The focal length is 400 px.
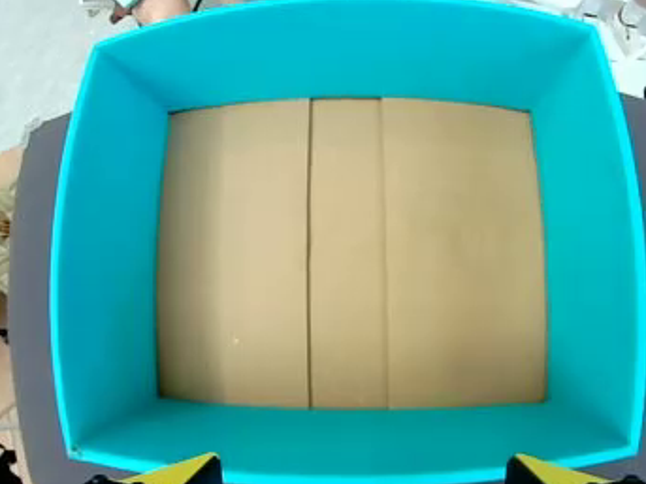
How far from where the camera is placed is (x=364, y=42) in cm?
27.6

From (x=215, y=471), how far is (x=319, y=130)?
1.016ft

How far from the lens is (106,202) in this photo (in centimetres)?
27.9

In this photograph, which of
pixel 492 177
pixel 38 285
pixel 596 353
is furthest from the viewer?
pixel 38 285

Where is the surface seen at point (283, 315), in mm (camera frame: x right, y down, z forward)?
(-34, 61, 332)

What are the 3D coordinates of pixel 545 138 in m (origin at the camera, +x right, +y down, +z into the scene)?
(0.196, -0.102, 0.315)

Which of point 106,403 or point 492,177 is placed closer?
point 106,403

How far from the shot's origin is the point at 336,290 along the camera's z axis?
0.331m

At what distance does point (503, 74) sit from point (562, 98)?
5.3 cm

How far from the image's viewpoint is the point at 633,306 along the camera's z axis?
0.184 metres

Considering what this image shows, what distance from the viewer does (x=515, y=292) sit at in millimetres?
317

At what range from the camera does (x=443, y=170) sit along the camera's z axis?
340 mm

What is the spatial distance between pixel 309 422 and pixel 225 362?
9.8 cm

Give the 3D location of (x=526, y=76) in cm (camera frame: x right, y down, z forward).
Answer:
(16.7, -15.0, 29.0)

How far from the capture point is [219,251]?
347 mm

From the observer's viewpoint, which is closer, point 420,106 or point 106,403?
point 106,403

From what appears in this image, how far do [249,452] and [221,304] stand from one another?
149 millimetres

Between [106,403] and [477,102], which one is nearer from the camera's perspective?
[106,403]

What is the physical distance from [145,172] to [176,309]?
130mm

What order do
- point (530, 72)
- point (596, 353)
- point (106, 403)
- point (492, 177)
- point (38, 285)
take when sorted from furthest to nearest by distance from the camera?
point (38, 285) > point (492, 177) > point (530, 72) > point (106, 403) > point (596, 353)

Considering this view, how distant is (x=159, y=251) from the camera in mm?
355

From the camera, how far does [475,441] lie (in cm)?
21.8

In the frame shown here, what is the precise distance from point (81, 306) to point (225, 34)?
21.5cm
